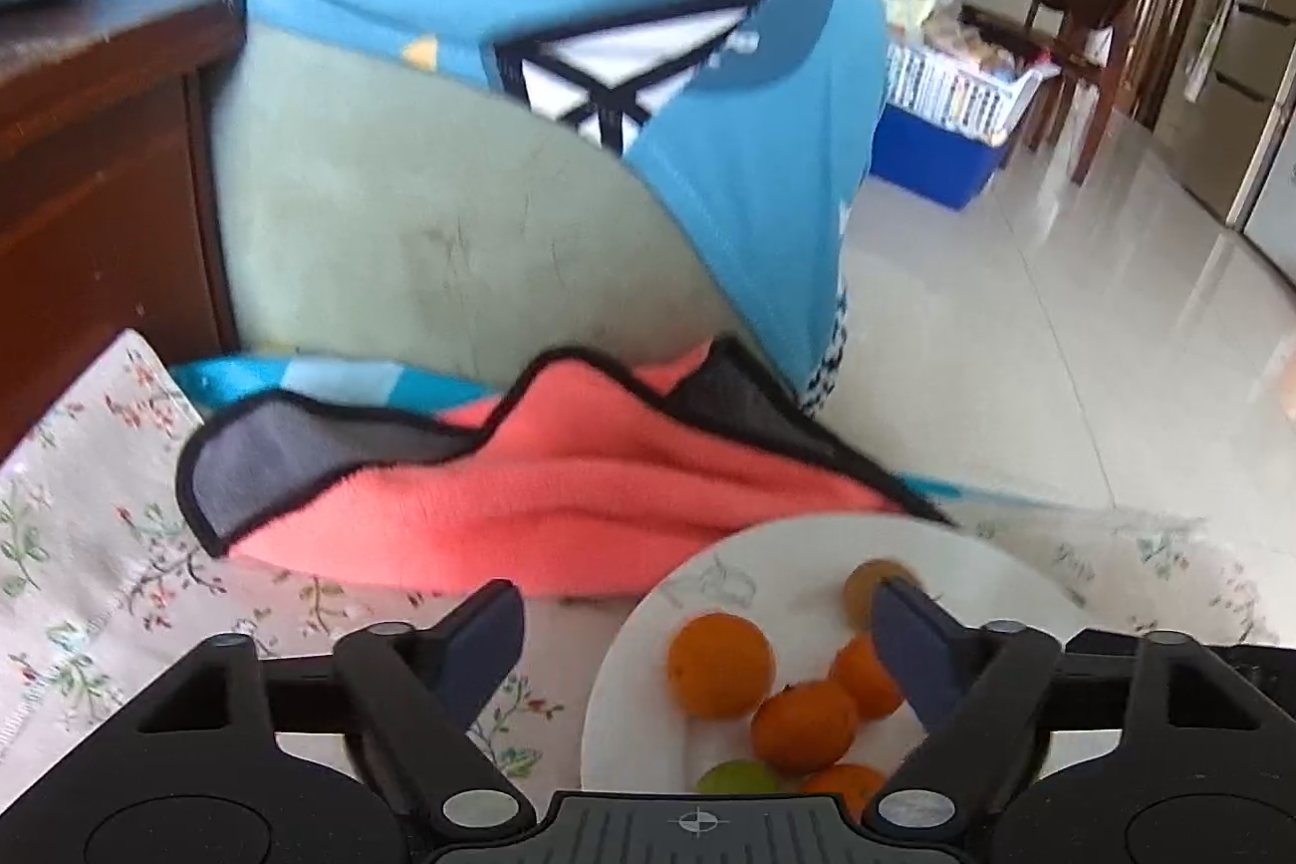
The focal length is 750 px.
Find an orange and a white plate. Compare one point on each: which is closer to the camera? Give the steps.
Orange: at (720, 664), depth ≈ 21.2 cm
White plate: at (780, 552), depth ≈ 26.6 cm
Comparison: 21.2 < 26.6
Closer: orange
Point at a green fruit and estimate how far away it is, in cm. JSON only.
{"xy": [737, 776], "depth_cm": 18.4}
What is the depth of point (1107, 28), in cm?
184.9
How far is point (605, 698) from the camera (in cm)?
21.0
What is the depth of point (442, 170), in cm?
29.5
